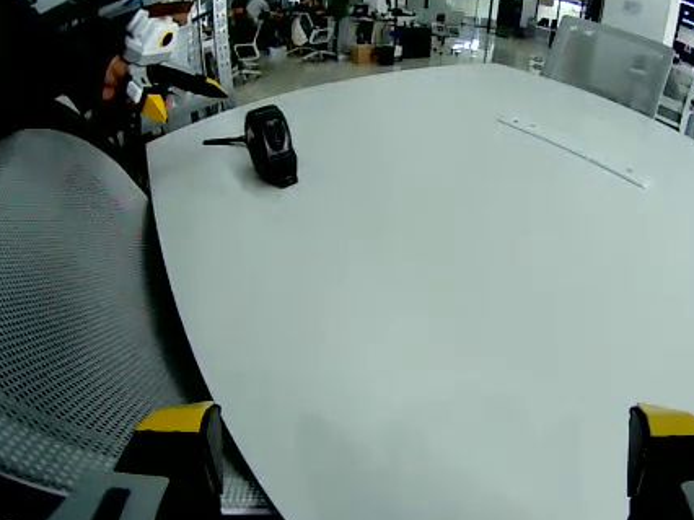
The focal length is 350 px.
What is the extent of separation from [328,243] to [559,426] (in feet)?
0.826

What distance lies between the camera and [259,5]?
423.9cm

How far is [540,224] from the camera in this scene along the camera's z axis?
33.0 cm

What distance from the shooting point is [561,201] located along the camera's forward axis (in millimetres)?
361

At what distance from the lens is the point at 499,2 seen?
4495 millimetres

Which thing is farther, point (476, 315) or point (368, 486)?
point (476, 315)

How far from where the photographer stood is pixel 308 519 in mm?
157

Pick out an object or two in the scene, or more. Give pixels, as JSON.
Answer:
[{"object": "grey mesh chair seat", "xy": [30, 290]}]

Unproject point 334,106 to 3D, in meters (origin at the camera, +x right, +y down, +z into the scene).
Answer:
(-0.034, -0.307, 0.654)

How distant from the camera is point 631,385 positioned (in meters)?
0.180

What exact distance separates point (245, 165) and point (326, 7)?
233.14 inches

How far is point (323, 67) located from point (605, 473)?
5042 millimetres

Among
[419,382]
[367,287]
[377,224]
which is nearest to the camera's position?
[419,382]

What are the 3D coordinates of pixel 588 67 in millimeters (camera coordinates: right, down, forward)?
(794, -670, 831)

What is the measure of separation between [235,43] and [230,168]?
469.2 cm

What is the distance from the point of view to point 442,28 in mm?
4659

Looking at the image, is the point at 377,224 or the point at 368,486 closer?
the point at 368,486

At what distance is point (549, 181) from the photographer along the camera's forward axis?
0.399 meters
